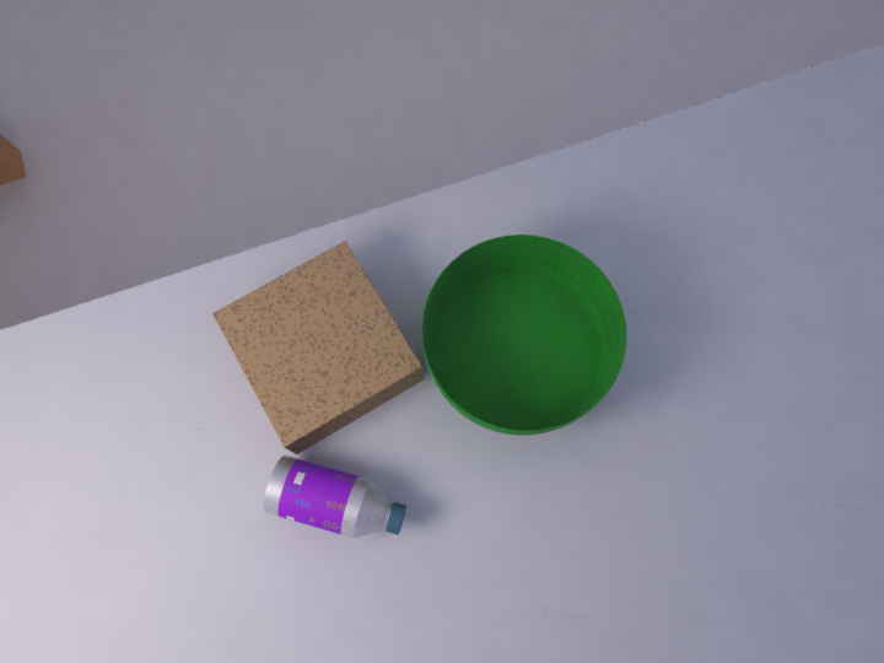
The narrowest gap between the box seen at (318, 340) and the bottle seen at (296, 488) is 0.2 inches.
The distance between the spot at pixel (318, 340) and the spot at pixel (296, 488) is 5.8 inches.
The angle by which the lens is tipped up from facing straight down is 16°.
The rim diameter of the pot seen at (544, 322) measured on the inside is 8.0 inches.
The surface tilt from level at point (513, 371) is 0°.
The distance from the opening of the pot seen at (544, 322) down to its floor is 3.0 inches.
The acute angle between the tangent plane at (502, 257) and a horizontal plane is 81°.
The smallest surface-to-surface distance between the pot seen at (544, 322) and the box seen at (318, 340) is 0.2 inches.
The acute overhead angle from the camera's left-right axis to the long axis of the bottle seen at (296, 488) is 15°.
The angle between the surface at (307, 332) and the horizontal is 0°.
